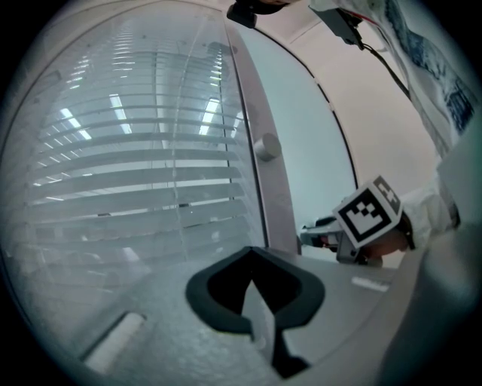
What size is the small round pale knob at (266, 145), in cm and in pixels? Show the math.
Physical size ~ 2.5 cm
Edge pixels: (262, 136), (272, 158)
Size in pixels = sqrt((272 - 262)**2 + (158 - 136)**2) = 24 px
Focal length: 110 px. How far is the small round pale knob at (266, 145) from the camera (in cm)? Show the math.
Distance = focal length * physical size / size in pixels = 110 * 2.5 / 24 = 11.5 cm
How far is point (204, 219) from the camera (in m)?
0.095
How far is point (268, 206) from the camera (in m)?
0.115
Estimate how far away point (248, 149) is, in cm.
11.8
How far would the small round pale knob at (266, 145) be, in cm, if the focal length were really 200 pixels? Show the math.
Distance = focal length * physical size / size in pixels = 200 * 2.5 / 24 = 20.8 cm
